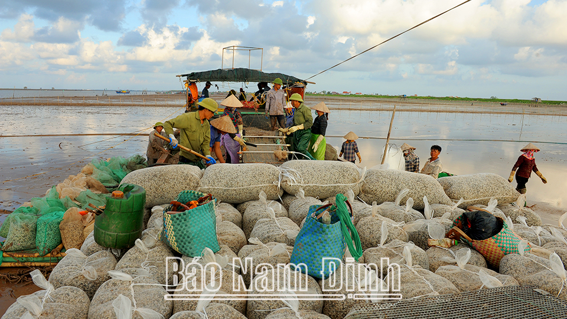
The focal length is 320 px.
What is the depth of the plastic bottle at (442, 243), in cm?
269.9
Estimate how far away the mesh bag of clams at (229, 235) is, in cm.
273.0
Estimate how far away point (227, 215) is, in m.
3.268
